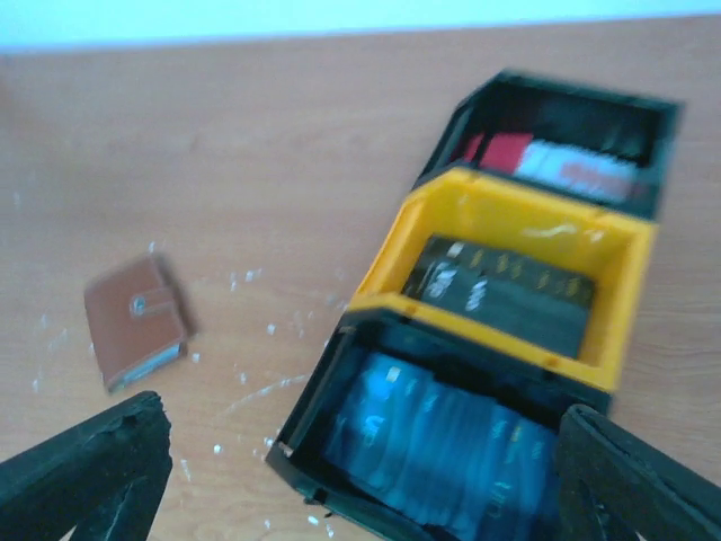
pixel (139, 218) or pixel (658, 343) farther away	Pixel (139, 218).
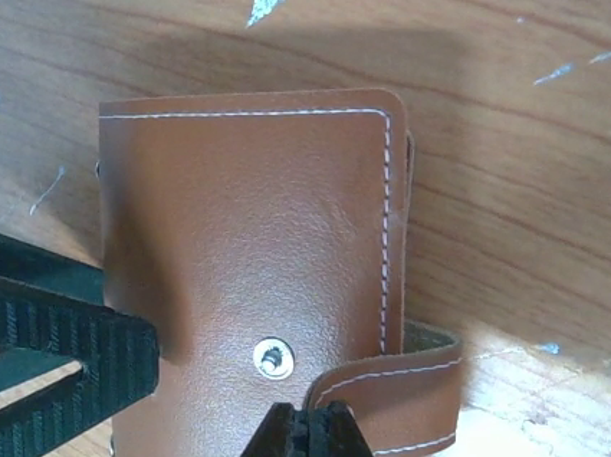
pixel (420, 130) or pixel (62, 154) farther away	Pixel (62, 154).
